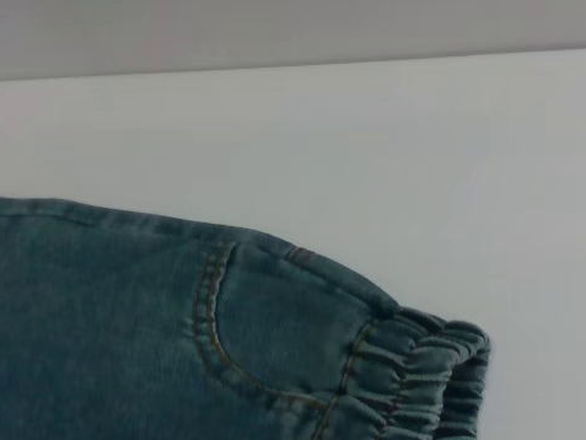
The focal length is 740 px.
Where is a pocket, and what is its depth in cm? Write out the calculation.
Location: (278, 328)
Endpoints: (241, 391), (298, 267)
Size in pixels = √((298 − 241)² + (391 − 267)²) = 136 px
True size ≈ 6.3 cm
Depth = focal length × true size ÷ size in pixels = 740 × 6.3 ÷ 136 = 34.3 cm
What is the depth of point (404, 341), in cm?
29.9
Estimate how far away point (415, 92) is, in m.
0.418
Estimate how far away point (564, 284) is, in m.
0.333
